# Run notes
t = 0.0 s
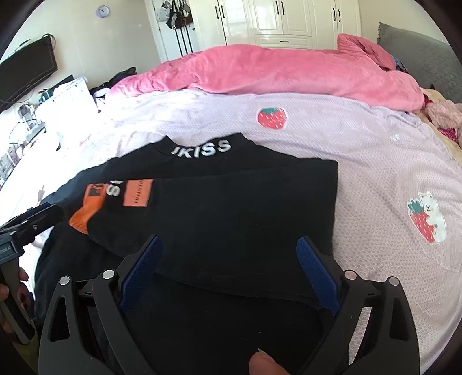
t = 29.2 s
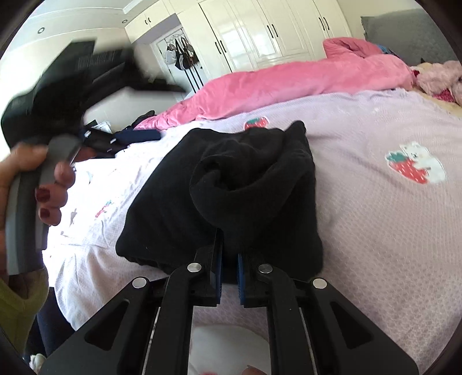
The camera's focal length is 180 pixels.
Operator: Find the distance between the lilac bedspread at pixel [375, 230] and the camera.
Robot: 101 millimeters
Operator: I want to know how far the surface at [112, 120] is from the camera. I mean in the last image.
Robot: 1863 millimeters
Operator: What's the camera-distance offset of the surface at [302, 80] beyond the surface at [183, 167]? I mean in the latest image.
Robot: 179 millimeters
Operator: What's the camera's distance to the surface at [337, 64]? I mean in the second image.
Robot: 344 millimeters
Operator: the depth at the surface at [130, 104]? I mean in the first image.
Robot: 542 millimeters
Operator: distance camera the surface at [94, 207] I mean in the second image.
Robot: 408 millimeters
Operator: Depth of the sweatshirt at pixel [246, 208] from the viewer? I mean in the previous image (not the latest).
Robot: 184 millimeters
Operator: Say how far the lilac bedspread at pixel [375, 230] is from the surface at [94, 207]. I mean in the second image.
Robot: 598 millimeters
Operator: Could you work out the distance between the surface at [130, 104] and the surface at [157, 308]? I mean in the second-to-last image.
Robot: 681 millimeters
